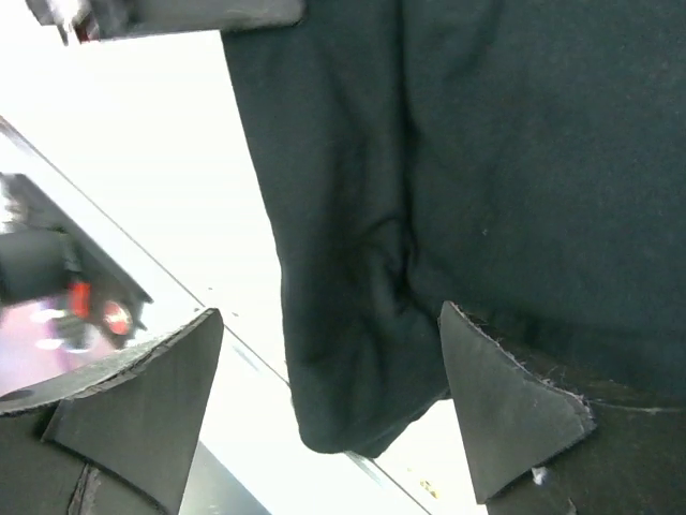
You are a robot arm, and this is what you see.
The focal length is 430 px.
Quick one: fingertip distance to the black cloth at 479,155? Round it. About 10 cm from the black cloth at 479,155.
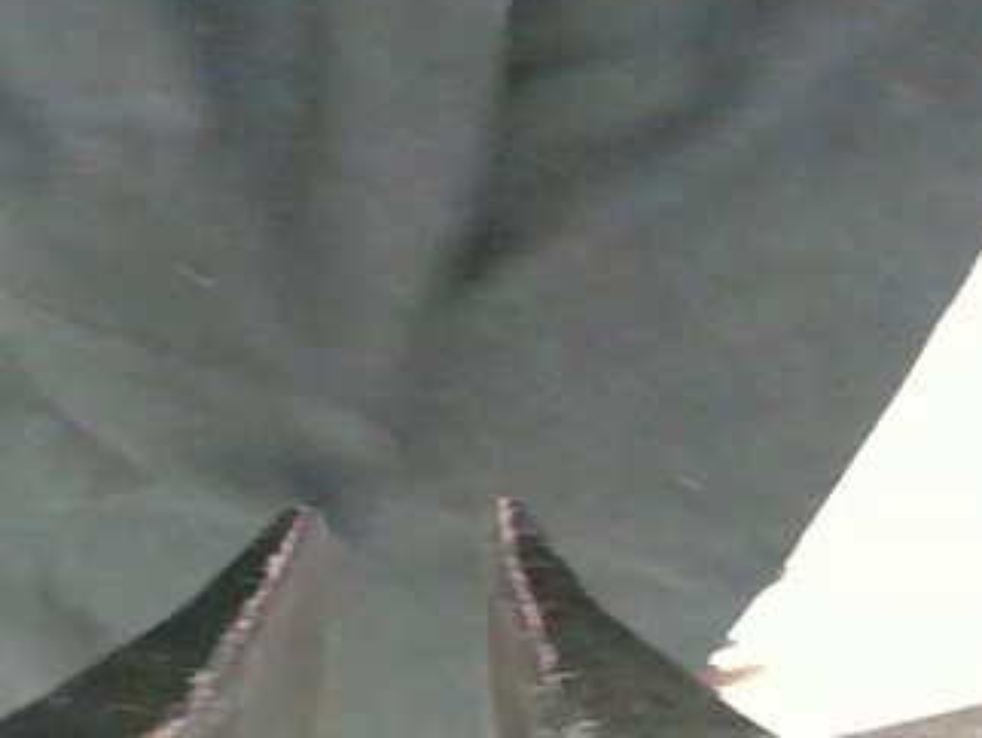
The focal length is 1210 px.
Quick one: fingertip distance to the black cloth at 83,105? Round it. About 9 cm from the black cloth at 83,105.
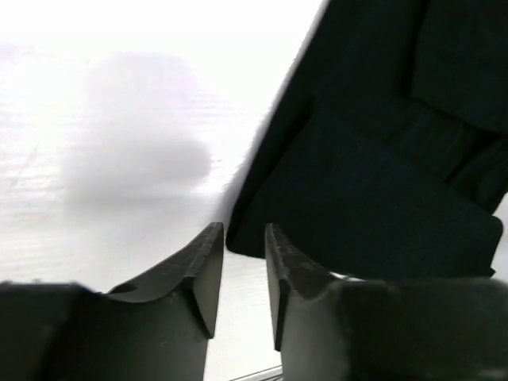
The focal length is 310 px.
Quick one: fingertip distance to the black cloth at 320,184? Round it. About 8 cm from the black cloth at 320,184.
